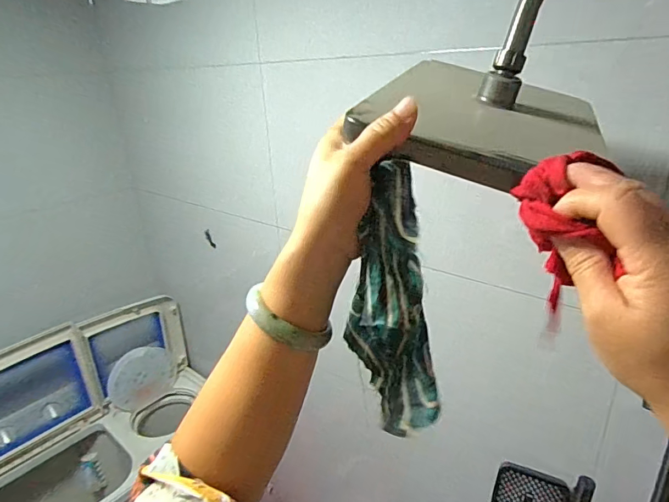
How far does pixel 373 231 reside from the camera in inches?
12.39

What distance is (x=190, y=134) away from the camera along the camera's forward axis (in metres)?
1.658

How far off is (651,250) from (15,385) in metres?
1.746

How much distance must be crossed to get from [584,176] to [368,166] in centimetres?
13.0

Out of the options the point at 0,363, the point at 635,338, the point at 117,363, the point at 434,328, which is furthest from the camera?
the point at 434,328

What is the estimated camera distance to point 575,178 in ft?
0.844

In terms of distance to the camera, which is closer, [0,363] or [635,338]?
[635,338]

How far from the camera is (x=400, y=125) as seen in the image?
293 millimetres

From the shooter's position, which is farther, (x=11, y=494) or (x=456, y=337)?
(x=456, y=337)

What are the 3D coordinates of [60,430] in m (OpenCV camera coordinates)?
(-0.963, 0.629, 1.535)

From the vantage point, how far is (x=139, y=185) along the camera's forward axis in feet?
4.831

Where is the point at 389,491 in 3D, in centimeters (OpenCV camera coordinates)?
(25.9, 112.9, 205.4)

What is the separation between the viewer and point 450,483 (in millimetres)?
1963

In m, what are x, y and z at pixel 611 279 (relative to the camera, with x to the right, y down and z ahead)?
(0.153, 0.016, 0.242)

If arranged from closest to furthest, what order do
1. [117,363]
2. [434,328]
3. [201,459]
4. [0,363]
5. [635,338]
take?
[635,338]
[201,459]
[0,363]
[117,363]
[434,328]

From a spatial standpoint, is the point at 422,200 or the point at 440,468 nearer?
the point at 422,200

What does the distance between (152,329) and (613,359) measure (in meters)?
1.731

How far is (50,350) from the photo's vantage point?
1468 millimetres

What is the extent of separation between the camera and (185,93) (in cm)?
151.2

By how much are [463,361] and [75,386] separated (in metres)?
1.624

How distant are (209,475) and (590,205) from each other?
32.0cm

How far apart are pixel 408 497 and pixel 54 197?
188.6 centimetres

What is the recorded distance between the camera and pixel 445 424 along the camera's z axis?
207.4 cm
